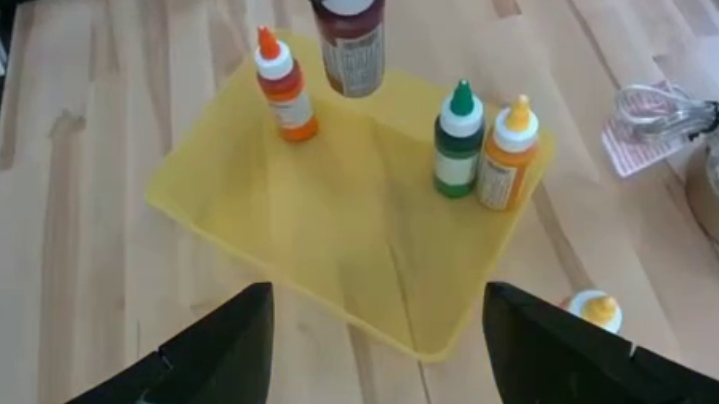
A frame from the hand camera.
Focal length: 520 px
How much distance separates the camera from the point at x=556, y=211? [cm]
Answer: It's 41.1 cm away.
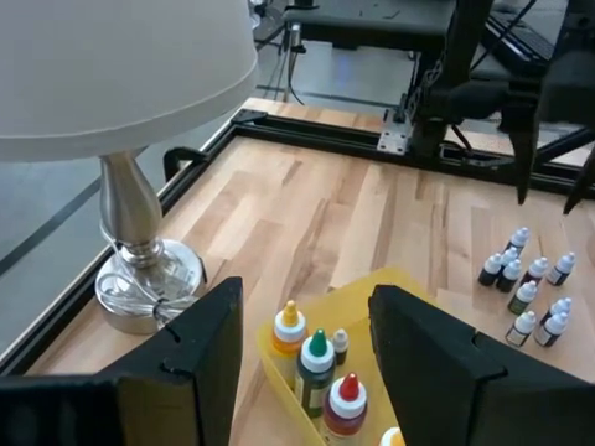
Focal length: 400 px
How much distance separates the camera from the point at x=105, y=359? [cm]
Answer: It's 42.3 cm away.
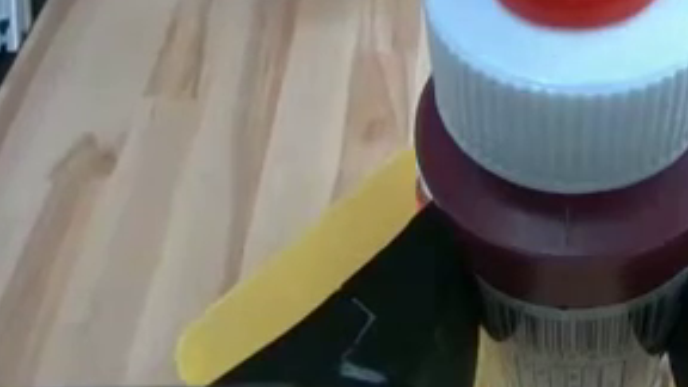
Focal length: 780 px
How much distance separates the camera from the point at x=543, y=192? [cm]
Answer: It's 7.0 cm away.
